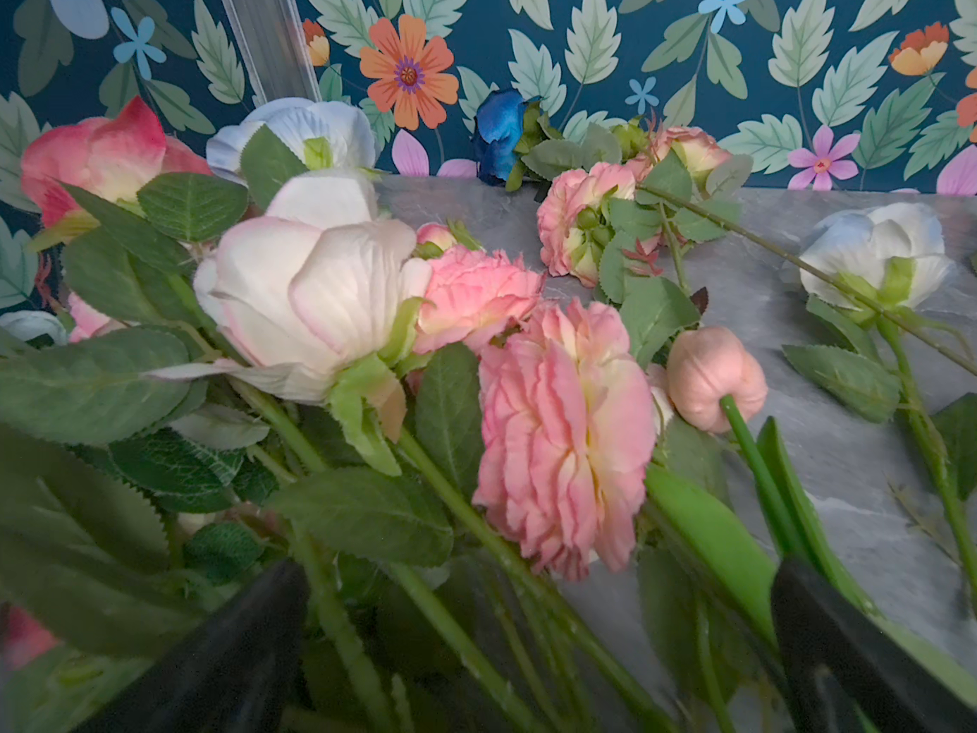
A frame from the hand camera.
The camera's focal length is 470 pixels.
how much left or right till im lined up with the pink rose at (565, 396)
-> 0.005 m right
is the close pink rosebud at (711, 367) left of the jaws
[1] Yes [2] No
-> 2
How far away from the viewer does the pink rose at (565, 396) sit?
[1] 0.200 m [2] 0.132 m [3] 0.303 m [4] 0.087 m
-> 2
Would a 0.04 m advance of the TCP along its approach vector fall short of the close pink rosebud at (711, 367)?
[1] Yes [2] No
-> 1
